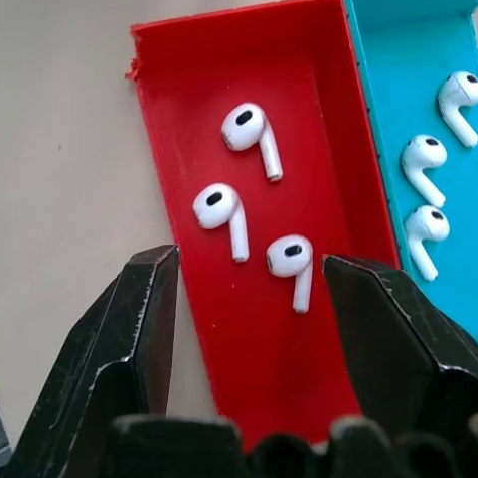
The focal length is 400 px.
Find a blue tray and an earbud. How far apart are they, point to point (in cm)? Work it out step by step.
Blue tray: pixel (412, 40), depth ≈ 16.4 cm
Earbud: pixel (216, 204), depth ≈ 14.4 cm
Difference in the image plane ≈ 10.7 cm
Depth difference = 16.4 - 14.4 = 2.0 cm
Straight-line distance = √(difference in the image plane² + depth difference²) = √(10.7² + 2.0²) = 10.9 cm
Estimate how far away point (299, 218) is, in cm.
15.8
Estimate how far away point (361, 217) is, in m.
0.149
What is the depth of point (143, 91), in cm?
15.0
